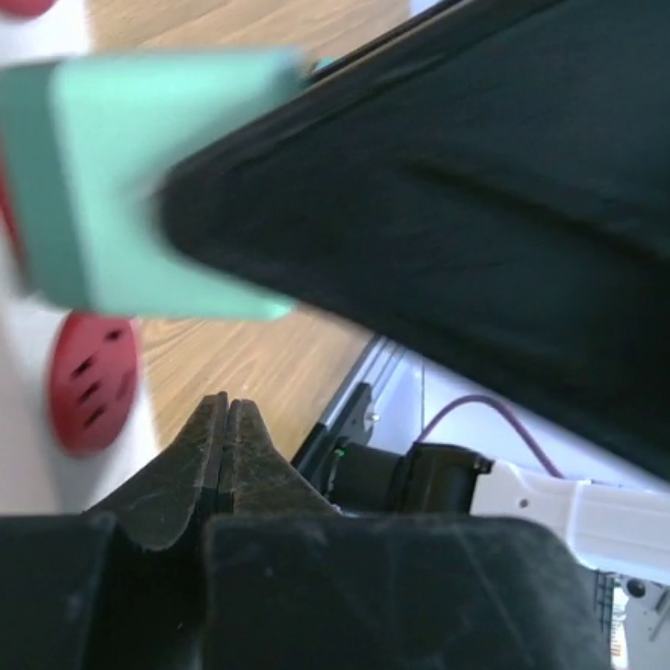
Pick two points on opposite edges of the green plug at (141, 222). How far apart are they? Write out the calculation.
Real size ≈ 3.9 cm
Edge pixels: (141, 55), (141, 316)
Size in pixels = 316 - 55 = 261 px
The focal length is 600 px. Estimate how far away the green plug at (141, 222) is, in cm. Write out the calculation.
Depth = focal length * real size / size in pixels = 600 * 3.9 / 261 = 9.0 cm
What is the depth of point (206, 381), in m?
0.339
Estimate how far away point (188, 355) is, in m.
0.319
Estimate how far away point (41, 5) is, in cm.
9.8
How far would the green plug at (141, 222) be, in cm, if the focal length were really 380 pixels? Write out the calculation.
Depth = focal length * real size / size in pixels = 380 * 3.9 / 261 = 5.7 cm
